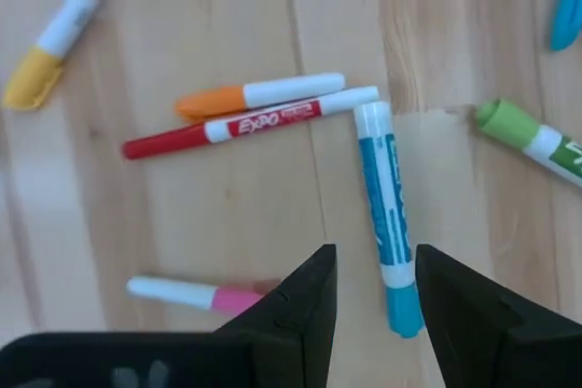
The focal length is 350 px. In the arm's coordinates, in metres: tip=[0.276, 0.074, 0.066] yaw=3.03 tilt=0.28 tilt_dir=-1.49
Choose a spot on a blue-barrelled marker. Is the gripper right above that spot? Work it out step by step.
Blue-barrelled marker: at (385, 217)
Where the gripper would land: (371, 221)
Error right in the picture ≈ 0.007 m
Error up in the picture ≈ 0.003 m
Picture right, in the arm's axes = (cos(yaw), sin(yaw)) = (cos(3.03), sin(3.03)) = (-0.994, 0.111)
Picture up, in the arm's axes = (-sin(yaw), cos(yaw)) = (-0.111, -0.994)
Move = error right · picture right + error up · picture up = 0.007 · (-0.994, 0.111) + 0.003 · (-0.111, -0.994) = (-0.007, -0.002) m
Target = tip + move = (0.276, 0.074) + (-0.007, -0.002) = (0.269, 0.072) m
Length of the move = √((-0.007)² + (-0.002)²) = 0.007 m
Lined up (within 0.02 m)? 0.007 < 0.02, so yes
